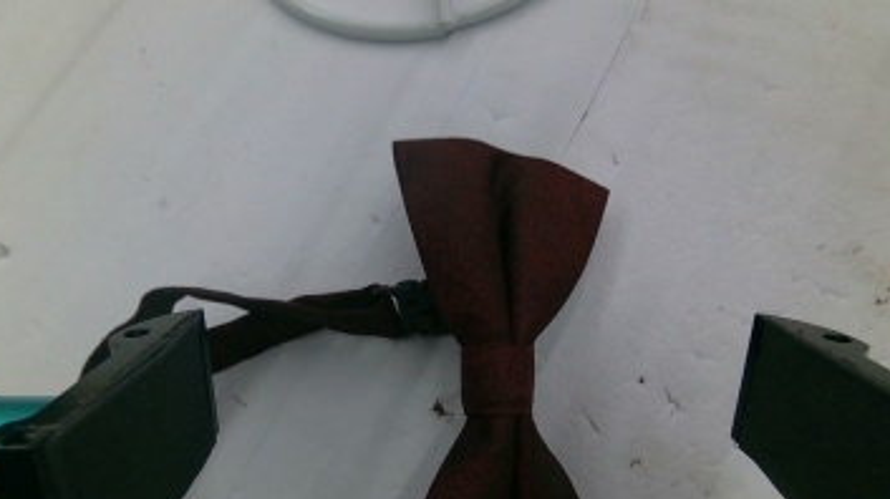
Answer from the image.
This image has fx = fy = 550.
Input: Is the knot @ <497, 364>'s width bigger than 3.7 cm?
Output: no
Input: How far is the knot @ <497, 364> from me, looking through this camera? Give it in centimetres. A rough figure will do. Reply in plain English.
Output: The image puts the knot @ <497, 364> at a depth of 12 cm.
